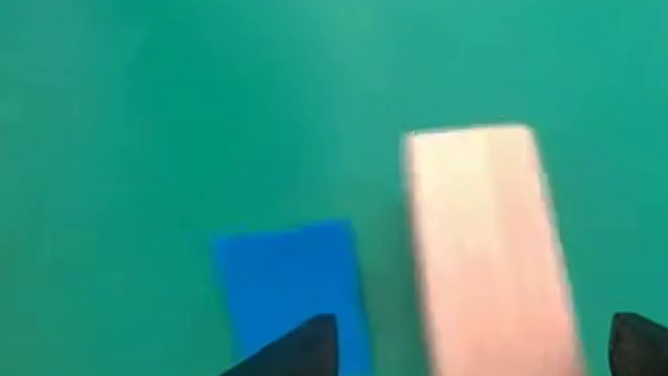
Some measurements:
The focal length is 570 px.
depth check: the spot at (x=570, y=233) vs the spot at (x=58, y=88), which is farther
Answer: the spot at (x=58, y=88)
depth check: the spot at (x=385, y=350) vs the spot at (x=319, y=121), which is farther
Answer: the spot at (x=319, y=121)
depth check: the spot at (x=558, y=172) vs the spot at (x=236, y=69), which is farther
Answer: the spot at (x=236, y=69)
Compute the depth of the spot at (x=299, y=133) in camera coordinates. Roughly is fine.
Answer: about 0.16 m
